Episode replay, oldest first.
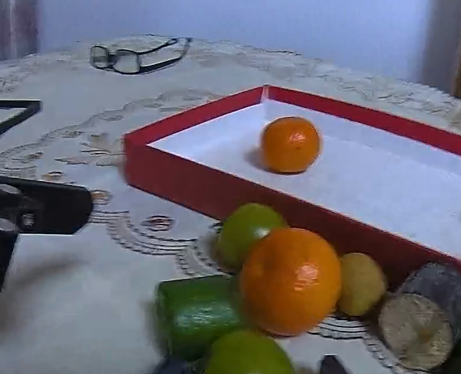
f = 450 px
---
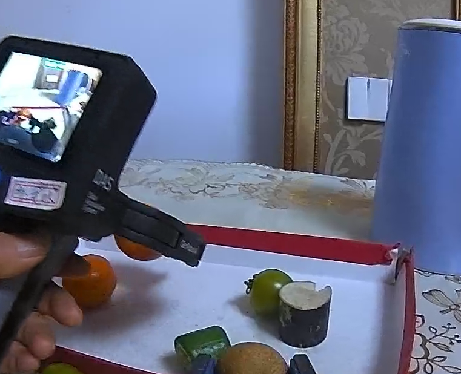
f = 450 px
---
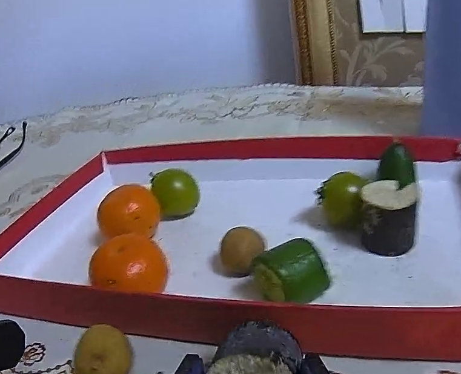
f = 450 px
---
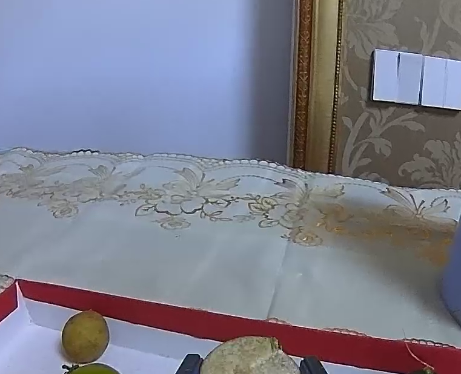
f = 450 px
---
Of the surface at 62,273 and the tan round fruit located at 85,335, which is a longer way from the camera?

surface at 62,273

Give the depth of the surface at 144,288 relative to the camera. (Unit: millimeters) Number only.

322

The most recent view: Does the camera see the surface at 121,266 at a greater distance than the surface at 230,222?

No

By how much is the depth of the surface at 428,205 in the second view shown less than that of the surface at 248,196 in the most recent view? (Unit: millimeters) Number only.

97

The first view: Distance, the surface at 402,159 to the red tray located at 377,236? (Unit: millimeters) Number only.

186

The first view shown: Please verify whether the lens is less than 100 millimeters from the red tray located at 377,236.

No

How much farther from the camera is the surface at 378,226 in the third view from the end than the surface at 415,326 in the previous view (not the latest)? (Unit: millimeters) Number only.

274

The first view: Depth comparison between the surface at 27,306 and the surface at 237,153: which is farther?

surface at 237,153

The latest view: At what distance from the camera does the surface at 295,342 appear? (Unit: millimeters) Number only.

226

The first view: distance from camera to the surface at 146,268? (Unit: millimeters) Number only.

222

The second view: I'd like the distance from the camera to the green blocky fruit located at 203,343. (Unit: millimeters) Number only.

250

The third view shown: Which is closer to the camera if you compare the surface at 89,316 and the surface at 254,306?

surface at 254,306

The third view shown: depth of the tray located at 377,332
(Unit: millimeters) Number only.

171

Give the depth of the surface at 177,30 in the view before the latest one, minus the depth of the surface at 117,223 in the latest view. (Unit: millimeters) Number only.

546

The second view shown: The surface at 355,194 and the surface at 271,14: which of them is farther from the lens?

surface at 271,14

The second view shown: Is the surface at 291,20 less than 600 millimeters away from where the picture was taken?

No

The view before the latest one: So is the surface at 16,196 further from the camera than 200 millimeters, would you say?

Yes

